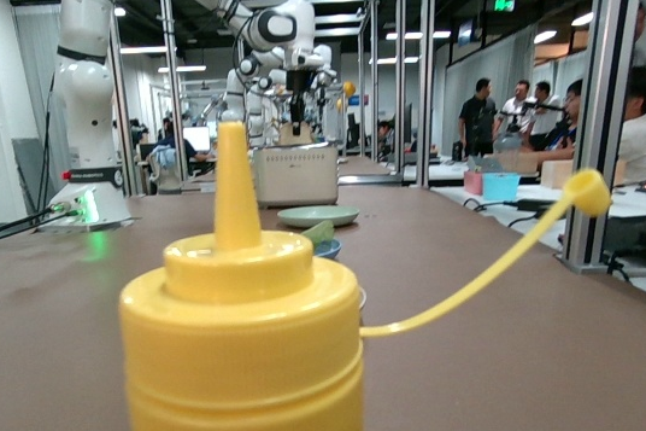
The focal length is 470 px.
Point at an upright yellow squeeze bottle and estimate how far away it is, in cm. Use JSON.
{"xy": [240, 385], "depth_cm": 9.6}
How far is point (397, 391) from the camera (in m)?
0.373
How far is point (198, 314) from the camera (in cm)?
9.6
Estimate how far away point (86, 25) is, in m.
1.066
